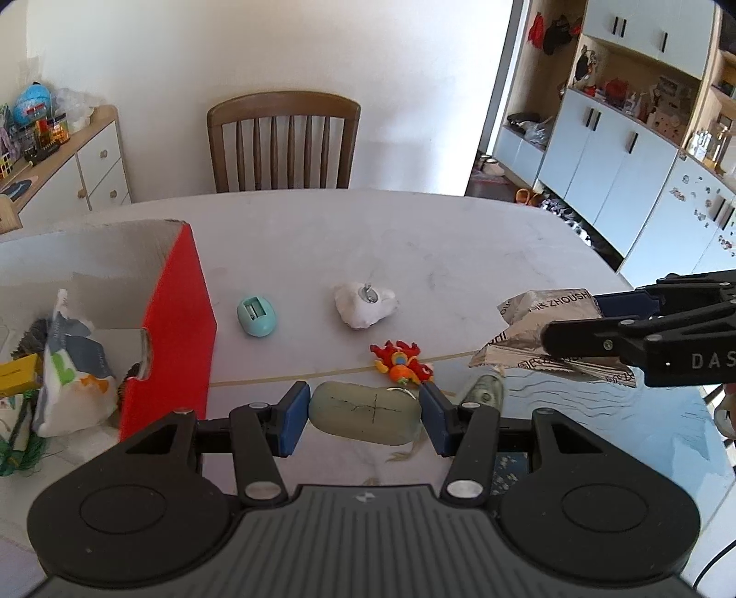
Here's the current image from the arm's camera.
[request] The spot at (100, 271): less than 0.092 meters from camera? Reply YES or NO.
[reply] NO
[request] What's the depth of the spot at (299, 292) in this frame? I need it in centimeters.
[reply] 32.5 centimeters
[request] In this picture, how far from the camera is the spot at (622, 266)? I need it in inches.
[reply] 66.2 inches
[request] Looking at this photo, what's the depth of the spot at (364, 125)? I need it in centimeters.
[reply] 104.3 centimeters
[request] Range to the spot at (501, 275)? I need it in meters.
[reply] 0.387 meters
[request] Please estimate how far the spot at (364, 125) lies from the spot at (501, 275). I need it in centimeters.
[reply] 88.2 centimeters
